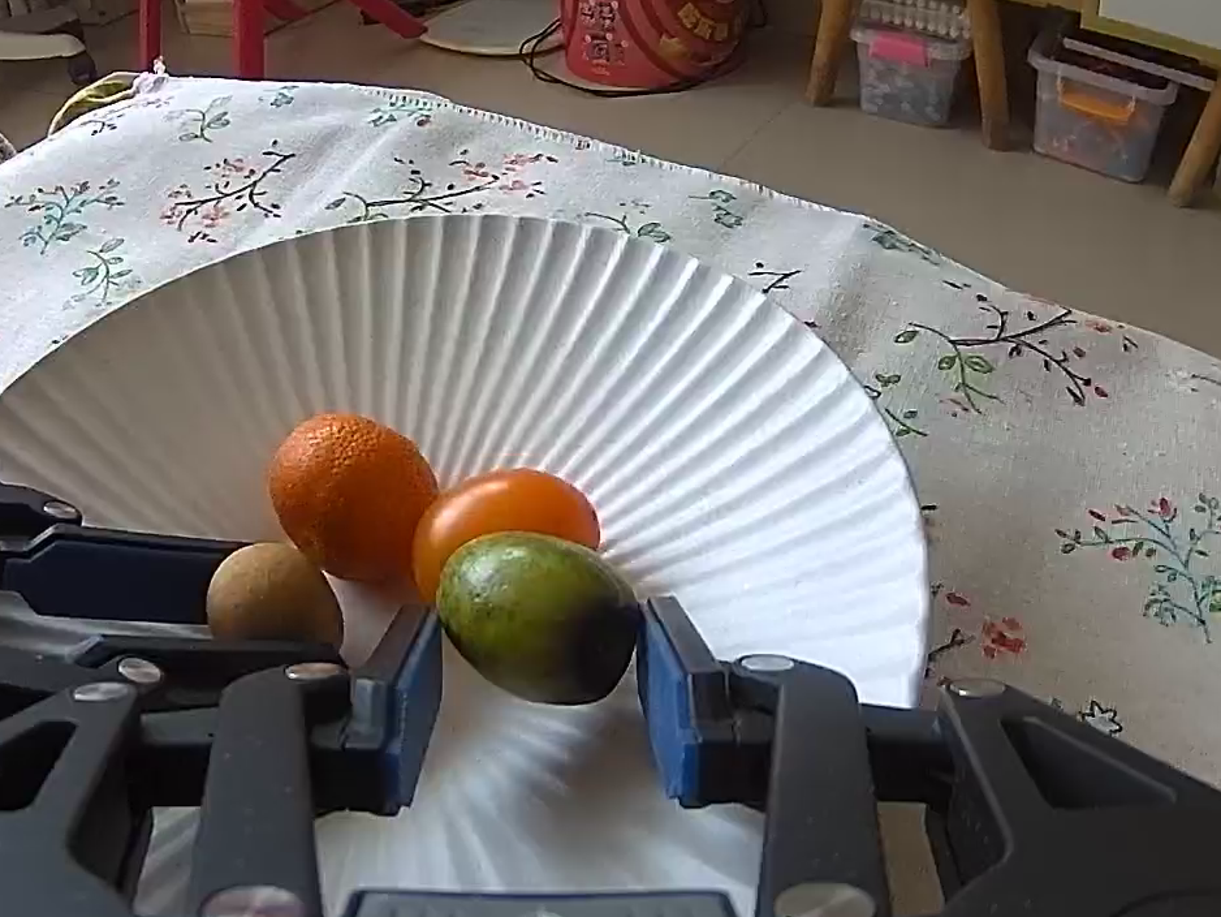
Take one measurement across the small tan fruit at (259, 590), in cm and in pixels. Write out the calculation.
Real span ≈ 2.5 cm
Edge pixels: (209, 587), (335, 597)
Span in the image = sqrt((335 - 209)^2 + (597 - 587)^2) = 126 px
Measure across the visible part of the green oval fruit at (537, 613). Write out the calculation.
Real span ≈ 2.3 cm
Edge pixels: (511, 692), (562, 540)
Span in the image = sqrt((562 - 511)^2 + (692 - 540)^2) = 160 px
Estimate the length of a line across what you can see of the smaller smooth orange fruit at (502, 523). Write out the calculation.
Real span ≈ 3.5 cm
Edge pixels: (413, 553), (584, 496)
Span in the image = sqrt((584 - 413)^2 + (553 - 496)^2) = 180 px
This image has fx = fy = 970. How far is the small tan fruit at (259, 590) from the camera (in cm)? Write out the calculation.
Depth = focal length * real span / span in the image = 970 * 2.5 / 126 = 19.2 cm
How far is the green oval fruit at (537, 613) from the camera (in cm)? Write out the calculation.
Depth = focal length * real span / span in the image = 970 * 2.3 / 160 = 13.9 cm
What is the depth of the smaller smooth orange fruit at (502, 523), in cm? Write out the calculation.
Depth = focal length * real span / span in the image = 970 * 3.5 / 180 = 18.9 cm
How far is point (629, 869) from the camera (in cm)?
13.2
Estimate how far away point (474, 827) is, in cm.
15.4
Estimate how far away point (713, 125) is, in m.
1.097
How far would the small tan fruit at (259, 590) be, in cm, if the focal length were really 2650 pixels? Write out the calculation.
Depth = focal length * real span / span in the image = 2650 * 2.5 / 126 = 52.6 cm
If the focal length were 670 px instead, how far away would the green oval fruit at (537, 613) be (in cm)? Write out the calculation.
Depth = focal length * real span / span in the image = 670 * 2.3 / 160 = 9.6 cm
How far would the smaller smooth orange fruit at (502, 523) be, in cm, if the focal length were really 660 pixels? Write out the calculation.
Depth = focal length * real span / span in the image = 660 * 3.5 / 180 = 12.8 cm
